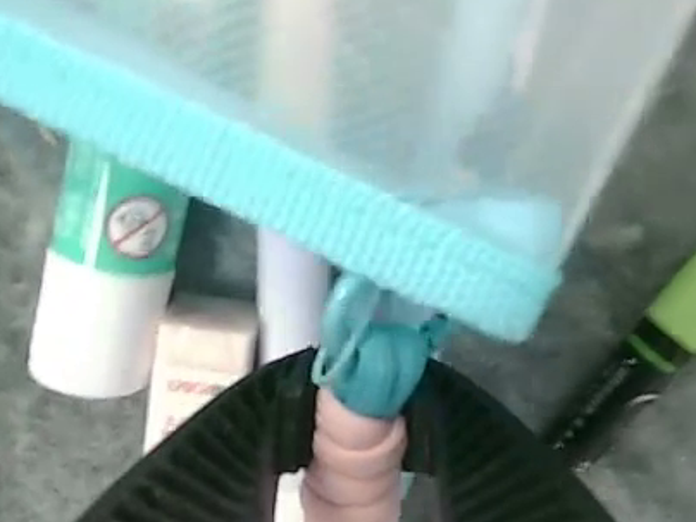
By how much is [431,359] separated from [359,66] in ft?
0.17

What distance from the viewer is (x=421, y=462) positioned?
0.394 ft

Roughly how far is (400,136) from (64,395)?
0.08 m

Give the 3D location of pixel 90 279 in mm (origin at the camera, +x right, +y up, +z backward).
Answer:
(-41, -3, -128)

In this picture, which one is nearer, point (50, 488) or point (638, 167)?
point (638, 167)

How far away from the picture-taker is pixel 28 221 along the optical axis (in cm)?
14.3

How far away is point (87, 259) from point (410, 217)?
65mm

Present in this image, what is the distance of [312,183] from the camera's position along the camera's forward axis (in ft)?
0.28

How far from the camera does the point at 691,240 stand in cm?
13.6

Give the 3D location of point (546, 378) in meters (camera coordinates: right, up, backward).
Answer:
(0.038, -0.022, -0.145)

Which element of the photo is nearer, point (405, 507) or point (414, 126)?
point (414, 126)

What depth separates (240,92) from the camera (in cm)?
13.4

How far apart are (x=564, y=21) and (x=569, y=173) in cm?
2.6

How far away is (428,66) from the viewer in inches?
5.13

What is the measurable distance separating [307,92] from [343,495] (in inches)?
2.61

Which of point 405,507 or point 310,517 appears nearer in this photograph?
point 310,517

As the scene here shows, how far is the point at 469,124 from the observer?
0.435 feet

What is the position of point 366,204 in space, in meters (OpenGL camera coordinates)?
(0.002, 0.006, -0.083)

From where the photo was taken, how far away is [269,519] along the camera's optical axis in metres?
0.10

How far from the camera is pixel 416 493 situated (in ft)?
0.51

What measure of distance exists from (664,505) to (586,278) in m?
0.05
